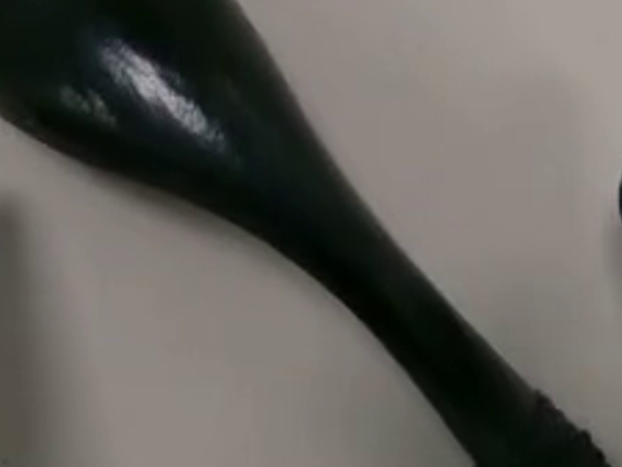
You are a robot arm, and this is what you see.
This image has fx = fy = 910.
Q1. Could you estimate how much farther the spot at pixel column 123, row 454 is from the camera than the spot at pixel column 219, row 56?
A1. Around 0.026 meters

Q2. Tell me how far into the scene the black spoon located at column 167, row 89 sits, measured from the camera.
A2. Around 0.137 meters

Q3. Distance of the spot at pixel column 366, row 368 from camera < 0.1 meters?
A3. No

Q4. the spot at pixel column 156, row 15 further from lens than the spot at pixel column 620, row 106
A4. No

Q5. Work out how far the spot at pixel column 327, row 111 is from the camera's viewpoint.
A5. Around 0.184 meters

Q6. Let me know the depth of the spot at pixel column 175, row 305.
A6. Around 0.174 meters

